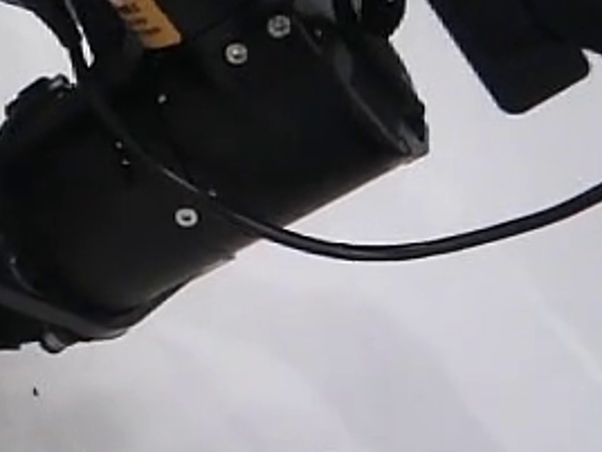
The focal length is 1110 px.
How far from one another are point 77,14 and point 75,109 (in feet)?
0.076

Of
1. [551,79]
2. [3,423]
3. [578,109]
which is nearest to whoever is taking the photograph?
[551,79]

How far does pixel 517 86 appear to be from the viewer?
0.247 meters

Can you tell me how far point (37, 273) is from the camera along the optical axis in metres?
0.288

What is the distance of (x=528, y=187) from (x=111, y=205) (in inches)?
23.50

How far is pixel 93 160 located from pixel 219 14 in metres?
0.057

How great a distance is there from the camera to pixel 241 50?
0.803 ft

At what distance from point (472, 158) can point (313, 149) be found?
0.597 meters

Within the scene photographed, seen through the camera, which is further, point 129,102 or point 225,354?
point 225,354

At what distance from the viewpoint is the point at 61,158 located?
276 millimetres

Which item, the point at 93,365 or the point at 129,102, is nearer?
the point at 129,102

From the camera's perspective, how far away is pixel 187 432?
0.452 m

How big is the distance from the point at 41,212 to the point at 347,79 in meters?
0.089

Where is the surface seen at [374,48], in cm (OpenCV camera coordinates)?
(1.7, -4.1, 26.4)

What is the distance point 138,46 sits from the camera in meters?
0.256

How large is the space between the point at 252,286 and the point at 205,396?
0.102 metres

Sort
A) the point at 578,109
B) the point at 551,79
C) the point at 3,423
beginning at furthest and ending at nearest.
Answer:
the point at 578,109 → the point at 3,423 → the point at 551,79

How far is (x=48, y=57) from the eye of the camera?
0.605 metres

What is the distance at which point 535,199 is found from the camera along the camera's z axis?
32.70 inches

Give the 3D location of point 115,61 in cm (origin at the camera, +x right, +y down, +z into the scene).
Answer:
(-4.4, -3.9, 26.3)

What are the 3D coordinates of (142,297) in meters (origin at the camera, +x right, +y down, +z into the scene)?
(-0.043, 0.020, 0.298)

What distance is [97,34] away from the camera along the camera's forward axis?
0.862ft
